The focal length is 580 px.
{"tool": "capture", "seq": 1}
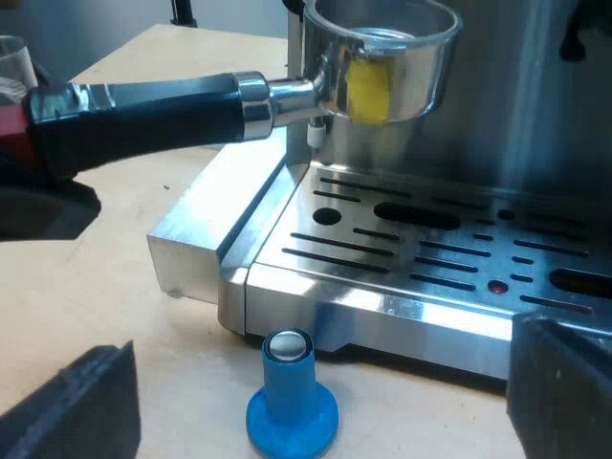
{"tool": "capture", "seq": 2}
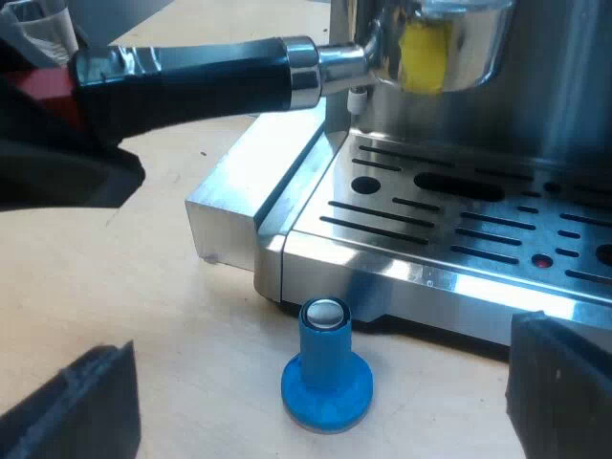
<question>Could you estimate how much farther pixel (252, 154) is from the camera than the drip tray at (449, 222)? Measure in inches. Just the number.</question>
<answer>2.8</answer>
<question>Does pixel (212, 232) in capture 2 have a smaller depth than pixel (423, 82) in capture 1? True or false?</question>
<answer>false</answer>
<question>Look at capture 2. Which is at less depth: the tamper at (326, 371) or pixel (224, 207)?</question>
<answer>tamper at (326, 371)</answer>
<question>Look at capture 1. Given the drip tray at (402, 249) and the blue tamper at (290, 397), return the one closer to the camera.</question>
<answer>blue tamper</answer>
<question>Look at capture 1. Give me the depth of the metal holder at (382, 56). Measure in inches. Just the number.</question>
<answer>8.1</answer>
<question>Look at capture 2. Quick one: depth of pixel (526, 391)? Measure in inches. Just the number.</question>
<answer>3.9</answer>
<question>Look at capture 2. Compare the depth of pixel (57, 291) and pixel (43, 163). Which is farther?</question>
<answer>pixel (57, 291)</answer>
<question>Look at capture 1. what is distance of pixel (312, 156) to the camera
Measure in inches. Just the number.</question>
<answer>16.9</answer>
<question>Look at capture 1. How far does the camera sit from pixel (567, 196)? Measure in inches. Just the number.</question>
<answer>15.2</answer>
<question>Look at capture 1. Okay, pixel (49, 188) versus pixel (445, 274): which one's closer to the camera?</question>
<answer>pixel (49, 188)</answer>
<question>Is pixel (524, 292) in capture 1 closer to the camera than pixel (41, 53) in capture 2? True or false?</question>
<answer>false</answer>
